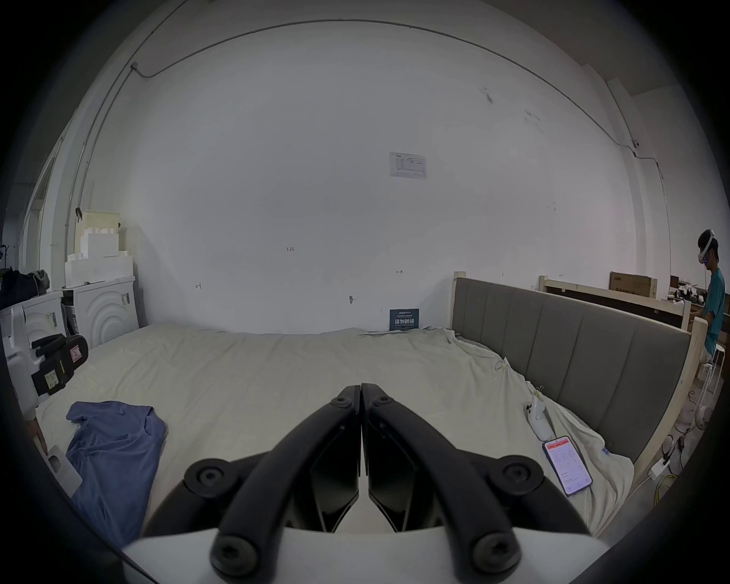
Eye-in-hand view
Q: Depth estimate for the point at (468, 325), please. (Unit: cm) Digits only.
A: 96.3
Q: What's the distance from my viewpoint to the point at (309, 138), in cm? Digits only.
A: 103.0
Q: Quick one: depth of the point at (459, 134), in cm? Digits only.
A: 110.1
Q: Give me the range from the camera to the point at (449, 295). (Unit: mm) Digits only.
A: 1251
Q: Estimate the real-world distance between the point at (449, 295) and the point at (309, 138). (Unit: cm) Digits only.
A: 126.5
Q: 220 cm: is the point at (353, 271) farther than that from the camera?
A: no
